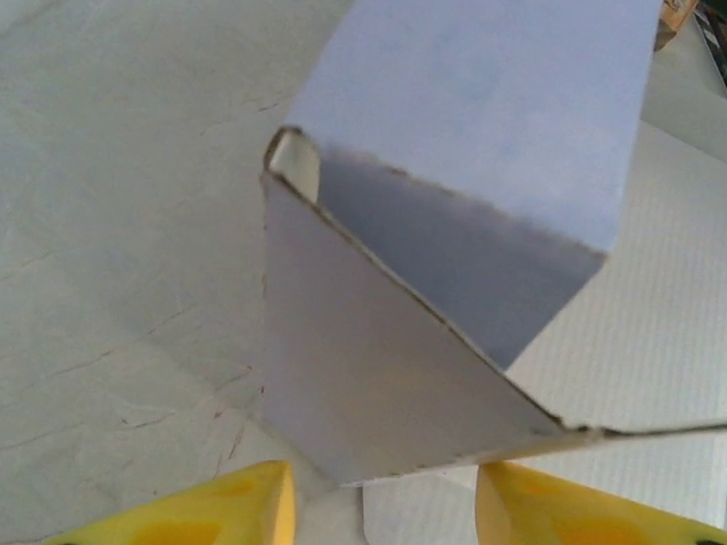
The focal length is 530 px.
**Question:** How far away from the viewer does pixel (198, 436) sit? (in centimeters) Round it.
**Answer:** 15 centimeters

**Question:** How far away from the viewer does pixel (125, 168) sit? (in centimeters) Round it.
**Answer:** 17 centimeters

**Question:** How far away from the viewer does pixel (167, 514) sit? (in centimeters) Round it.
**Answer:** 7 centimeters

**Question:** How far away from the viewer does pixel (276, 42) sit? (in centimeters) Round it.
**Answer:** 21 centimeters

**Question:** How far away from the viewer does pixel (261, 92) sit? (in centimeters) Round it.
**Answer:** 20 centimeters

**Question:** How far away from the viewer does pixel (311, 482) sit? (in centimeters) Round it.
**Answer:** 15 centimeters

